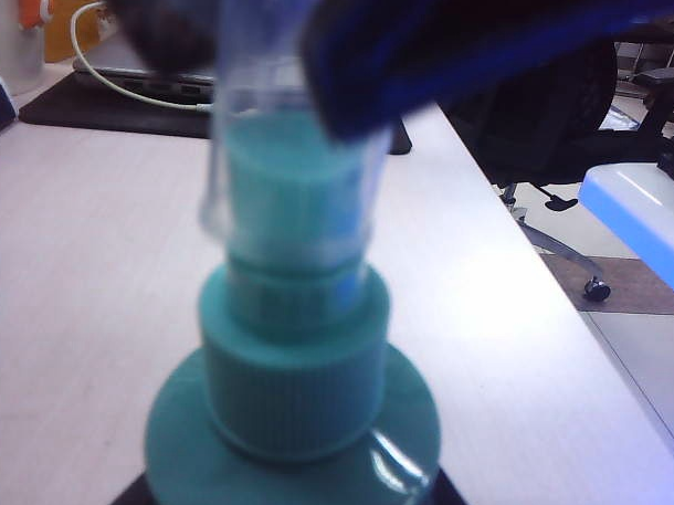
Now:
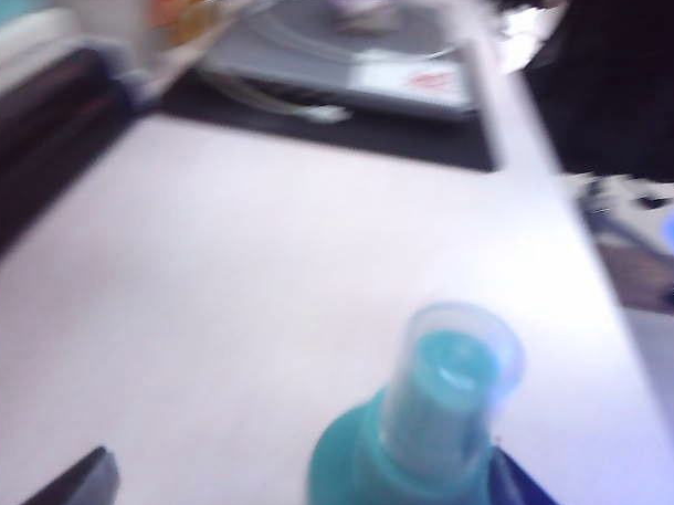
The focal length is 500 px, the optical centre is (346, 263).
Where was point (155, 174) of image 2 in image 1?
[15, 179]
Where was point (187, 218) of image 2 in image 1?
[52, 220]
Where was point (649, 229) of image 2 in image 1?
[564, 230]
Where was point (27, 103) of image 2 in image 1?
out of view
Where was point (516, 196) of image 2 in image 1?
[428, 172]
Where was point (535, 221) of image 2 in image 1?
[449, 193]
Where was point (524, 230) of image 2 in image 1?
[439, 201]
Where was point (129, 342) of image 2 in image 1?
out of view
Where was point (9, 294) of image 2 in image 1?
out of view
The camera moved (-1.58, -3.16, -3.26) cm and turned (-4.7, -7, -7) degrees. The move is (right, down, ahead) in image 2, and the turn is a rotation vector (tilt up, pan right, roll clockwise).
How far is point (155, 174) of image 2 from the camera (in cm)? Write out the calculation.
In image 1: (15, 179)
Lens distortion: small
Without the rotation = (15, 179) rotated by (4.7, 7, 7) degrees = (105, 109)
Shift in y = 109 - 174 = -65 px
Pixels from centre = 109 - 263 = -154 px
Depth = (focal length × move down - pixels from centre × move ahead) / shift = (500 × (-3.16) - (-154) × (-3.26)) / (-65) = (-1580 - 502.04) / (-65) = -2082.04 / (-65) = 32.0 cm
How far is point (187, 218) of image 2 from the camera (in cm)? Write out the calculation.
In image 1: (52, 220)
Lens distortion: small
Without the rotation = (52, 220) rotated by (4.7, 7, 7) degrees = (135, 152)
Shift in y = 152 - 218 = -66 px
Pixels from centre = 152 - 263 = -111 px
Depth = (focal length × move down - pixels from centre × move ahead) / shift = (500 × (-3.16) - (-111) × (-3.26)) / (-66) = (-1580 - 361.86) / (-66) = -1941.86 / (-66) = 29.4 cm
